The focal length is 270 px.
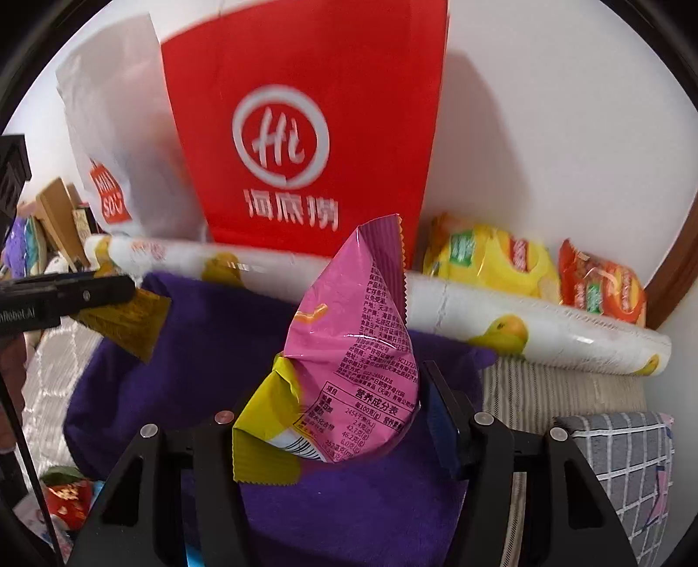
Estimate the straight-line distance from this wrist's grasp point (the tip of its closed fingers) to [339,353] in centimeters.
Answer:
4.6

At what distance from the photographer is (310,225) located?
0.747 feet

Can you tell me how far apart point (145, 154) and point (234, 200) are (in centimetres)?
12.7

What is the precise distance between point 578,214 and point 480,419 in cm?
34.1

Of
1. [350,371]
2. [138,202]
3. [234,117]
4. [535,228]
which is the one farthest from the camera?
[535,228]

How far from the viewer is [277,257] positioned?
0.704 feet

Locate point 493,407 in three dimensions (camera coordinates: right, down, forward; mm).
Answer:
(122, 98, 200)

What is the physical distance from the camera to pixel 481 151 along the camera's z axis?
0.242 m

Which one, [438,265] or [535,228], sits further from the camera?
[535,228]

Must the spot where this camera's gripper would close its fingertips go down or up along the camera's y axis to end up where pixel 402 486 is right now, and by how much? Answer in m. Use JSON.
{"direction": "down", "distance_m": 0.098}

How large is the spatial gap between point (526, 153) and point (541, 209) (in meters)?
0.077

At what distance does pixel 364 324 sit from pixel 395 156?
0.129 metres

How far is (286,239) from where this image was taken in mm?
247

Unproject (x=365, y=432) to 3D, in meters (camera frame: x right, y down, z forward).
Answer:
(0.004, 0.045, 0.081)

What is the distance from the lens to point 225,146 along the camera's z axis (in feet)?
0.598

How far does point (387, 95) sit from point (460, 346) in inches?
7.35

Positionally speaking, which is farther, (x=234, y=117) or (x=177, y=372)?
(x=177, y=372)

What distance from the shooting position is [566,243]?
10.89 inches

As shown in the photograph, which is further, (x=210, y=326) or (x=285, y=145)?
(x=210, y=326)

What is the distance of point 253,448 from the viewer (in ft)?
0.219

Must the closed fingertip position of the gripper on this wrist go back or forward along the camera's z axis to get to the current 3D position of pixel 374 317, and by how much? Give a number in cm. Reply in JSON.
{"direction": "back", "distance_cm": 3.5}

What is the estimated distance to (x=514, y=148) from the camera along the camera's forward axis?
8.89 inches

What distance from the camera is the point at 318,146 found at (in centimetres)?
17.0

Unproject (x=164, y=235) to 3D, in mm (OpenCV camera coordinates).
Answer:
(-230, -74, 260)

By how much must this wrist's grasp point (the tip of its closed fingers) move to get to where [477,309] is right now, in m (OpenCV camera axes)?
(0.093, -0.026, 0.062)

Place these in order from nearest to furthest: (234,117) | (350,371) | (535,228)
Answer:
(350,371)
(234,117)
(535,228)

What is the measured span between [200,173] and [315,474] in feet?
0.913
